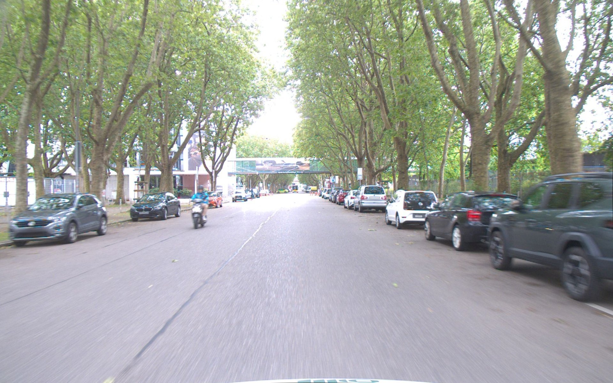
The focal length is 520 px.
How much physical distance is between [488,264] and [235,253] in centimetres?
551

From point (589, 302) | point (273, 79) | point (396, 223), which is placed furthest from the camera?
point (273, 79)

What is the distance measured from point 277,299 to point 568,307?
12.4 ft

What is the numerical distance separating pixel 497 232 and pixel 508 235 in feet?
1.63

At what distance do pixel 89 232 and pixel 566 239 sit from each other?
50.6ft

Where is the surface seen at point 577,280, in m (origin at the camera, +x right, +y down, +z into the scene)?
(3.72, 1.22, 7.21)

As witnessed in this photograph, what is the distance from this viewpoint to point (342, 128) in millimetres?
72774

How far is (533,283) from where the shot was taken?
26.9 ft

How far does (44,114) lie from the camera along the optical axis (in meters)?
45.5

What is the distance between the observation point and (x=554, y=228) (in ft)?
25.7

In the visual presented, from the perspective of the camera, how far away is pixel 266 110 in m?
64.3

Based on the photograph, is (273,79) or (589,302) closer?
(589,302)

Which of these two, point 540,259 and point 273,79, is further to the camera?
point 273,79

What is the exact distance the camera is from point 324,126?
76.0 m

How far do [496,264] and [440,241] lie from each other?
4.92m

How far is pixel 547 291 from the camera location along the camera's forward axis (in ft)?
25.0

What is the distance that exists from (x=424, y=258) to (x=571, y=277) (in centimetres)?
391

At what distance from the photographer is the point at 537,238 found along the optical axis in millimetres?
8238

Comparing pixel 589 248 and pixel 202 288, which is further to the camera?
pixel 202 288

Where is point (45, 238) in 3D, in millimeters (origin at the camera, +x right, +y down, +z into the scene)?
(-7732, 1377, 14979)

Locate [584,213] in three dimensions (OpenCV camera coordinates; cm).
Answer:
(372, 33, 704)

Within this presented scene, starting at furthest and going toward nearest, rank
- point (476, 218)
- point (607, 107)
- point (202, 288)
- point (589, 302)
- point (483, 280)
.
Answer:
point (607, 107)
point (476, 218)
point (483, 280)
point (202, 288)
point (589, 302)

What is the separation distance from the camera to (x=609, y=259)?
6.52m
